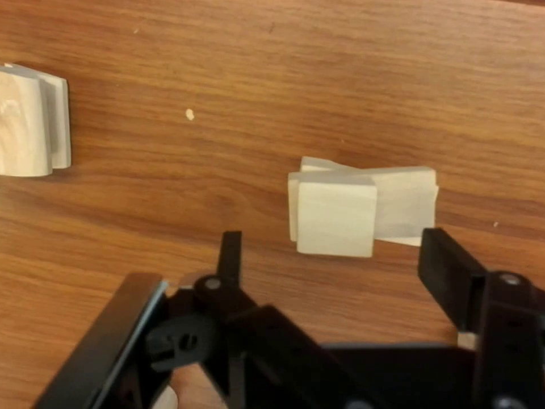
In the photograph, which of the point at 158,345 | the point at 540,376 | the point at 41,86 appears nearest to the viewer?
the point at 540,376

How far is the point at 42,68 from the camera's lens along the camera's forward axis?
0.726 feet

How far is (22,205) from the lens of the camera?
24.1 centimetres

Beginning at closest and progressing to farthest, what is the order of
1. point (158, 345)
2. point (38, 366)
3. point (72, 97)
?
1. point (158, 345)
2. point (72, 97)
3. point (38, 366)

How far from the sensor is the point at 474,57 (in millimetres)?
201

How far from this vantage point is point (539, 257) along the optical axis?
22.2 cm

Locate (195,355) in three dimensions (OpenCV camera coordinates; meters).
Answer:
(-0.022, 0.043, 0.117)

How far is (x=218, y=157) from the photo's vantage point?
224 mm

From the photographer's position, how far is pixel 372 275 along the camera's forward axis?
23.2 cm

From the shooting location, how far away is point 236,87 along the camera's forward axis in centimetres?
21.4

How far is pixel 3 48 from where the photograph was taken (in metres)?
0.220

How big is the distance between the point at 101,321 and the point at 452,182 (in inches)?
7.16

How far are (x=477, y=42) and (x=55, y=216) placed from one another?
242 millimetres

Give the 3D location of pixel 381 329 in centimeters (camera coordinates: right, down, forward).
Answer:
(6.2, 7.2, 24.0)

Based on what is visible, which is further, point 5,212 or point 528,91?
point 5,212

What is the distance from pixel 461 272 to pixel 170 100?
0.527 ft

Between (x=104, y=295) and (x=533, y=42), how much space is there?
0.265 m

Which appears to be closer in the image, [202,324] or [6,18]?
[202,324]

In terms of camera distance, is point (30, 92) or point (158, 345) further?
point (30, 92)

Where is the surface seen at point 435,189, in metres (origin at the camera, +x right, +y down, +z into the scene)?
(0.070, -0.006, 0.179)

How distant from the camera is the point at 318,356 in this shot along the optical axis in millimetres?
84

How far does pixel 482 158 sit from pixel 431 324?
0.095m

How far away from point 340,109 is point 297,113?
22mm
